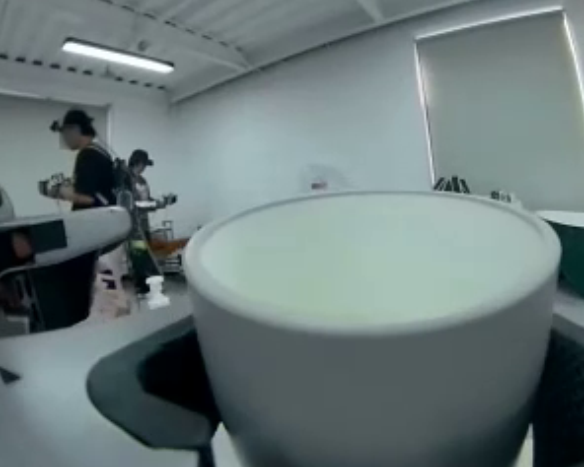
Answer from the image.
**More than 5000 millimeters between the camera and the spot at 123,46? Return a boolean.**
false

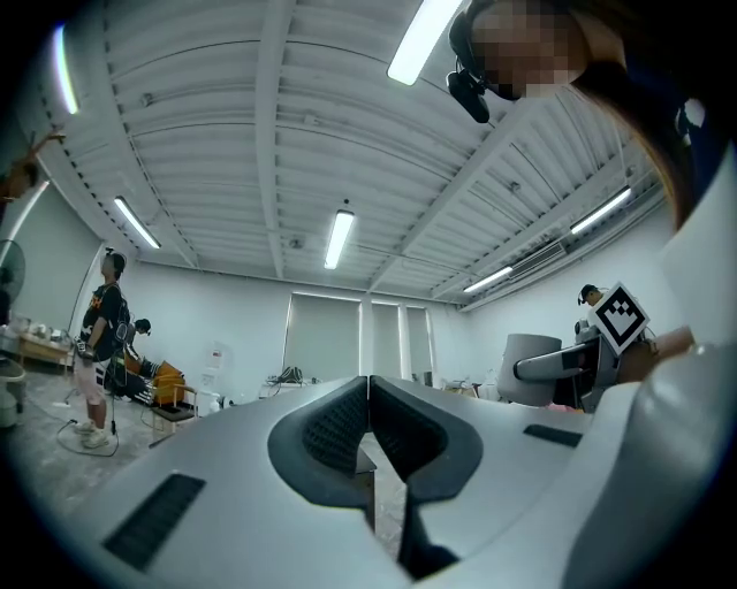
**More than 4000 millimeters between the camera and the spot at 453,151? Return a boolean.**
false

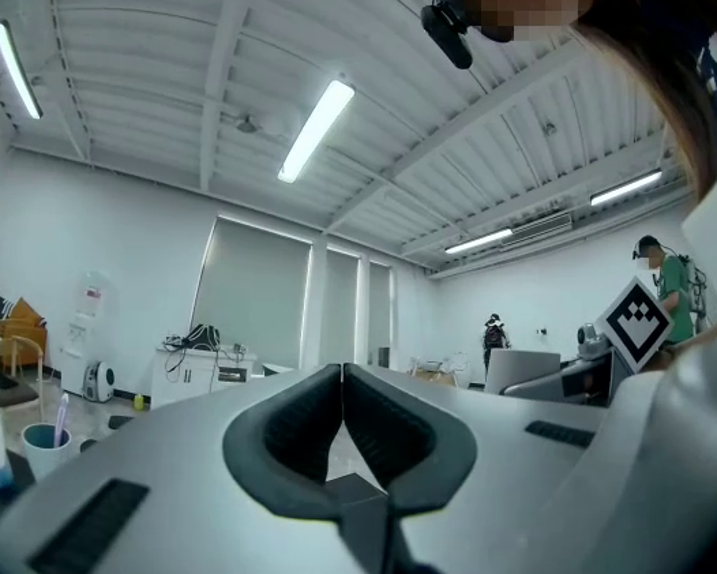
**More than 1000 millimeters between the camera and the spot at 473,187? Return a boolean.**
true

